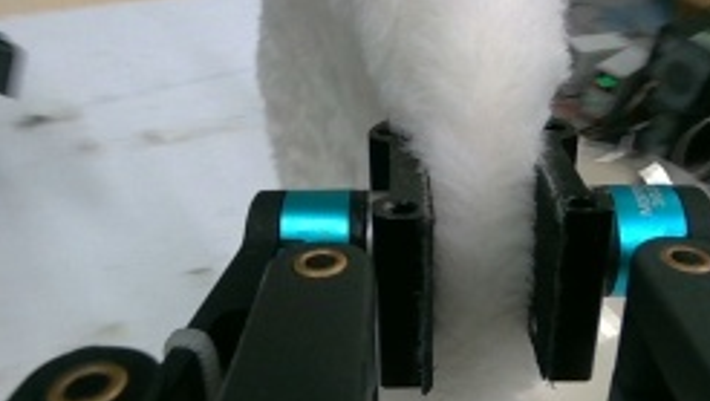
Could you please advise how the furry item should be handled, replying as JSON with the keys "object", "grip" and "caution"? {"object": "fluffy white item", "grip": "gentle, even pressure from both sides", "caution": "avoid pulling or snagging the fur in the gripper's joints"}
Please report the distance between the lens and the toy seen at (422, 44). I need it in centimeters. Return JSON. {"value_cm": 10.3}
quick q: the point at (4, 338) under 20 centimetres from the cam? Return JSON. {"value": false}
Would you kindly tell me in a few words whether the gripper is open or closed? Partly open, around an object.
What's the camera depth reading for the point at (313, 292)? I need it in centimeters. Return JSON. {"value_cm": 6.9}
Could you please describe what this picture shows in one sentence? A black robotic gripper with shiny blue parts has a fluffy white object between its jaws, with a pale surface on the left and a cluttered, blurry background on the right.
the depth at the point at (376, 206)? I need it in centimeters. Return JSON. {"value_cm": 8.8}
